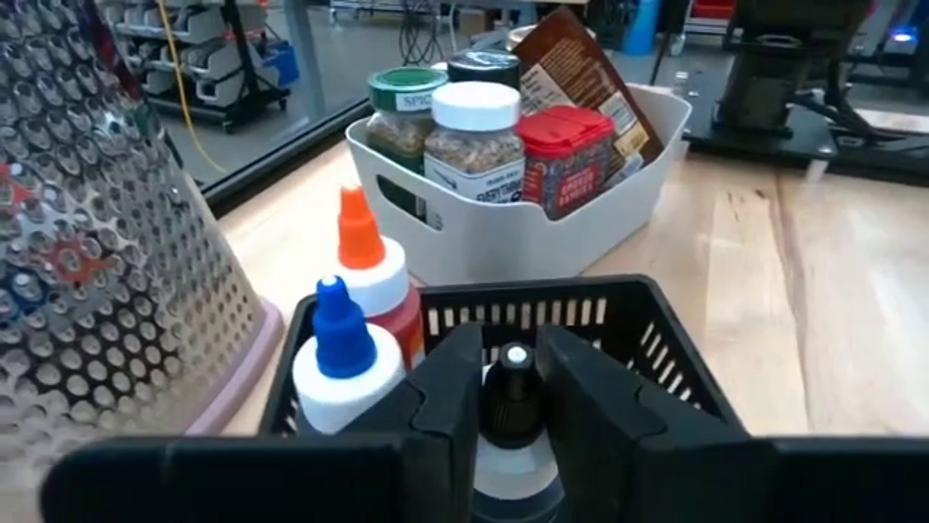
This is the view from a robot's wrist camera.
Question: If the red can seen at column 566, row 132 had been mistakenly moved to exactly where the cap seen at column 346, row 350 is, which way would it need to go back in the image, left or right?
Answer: right

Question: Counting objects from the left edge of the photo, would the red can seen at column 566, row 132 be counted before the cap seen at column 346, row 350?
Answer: no

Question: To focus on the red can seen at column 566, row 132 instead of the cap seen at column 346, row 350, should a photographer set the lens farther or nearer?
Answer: farther

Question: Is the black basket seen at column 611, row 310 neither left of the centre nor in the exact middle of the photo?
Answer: yes

